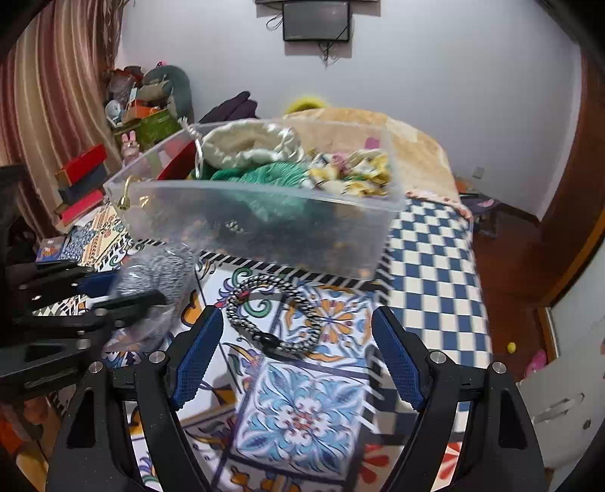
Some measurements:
Prompt: From the camera, how far is the patterned tablecloth at pixel (302,416), in millimetres? A rough figure will do.
Response: 108 mm

Prompt: How much is the distance from the bag at pixel (159,276) to the beige blanket at pixel (409,143), in millimetres? A rough figure will do.
Response: 762 mm

Prompt: Which is nearer in depth, the bag at pixel (159,276) or the beige blanket at pixel (409,143)?
Response: The bag

Prompt: Is the spot at pixel (385,209) in excess of 70 mm from the lens? Answer yes or no.
Response: Yes

Prompt: what depth is the spot at pixel (228,428) at
(Unit: millimetres) A rough figure will do.
Response: 101 mm

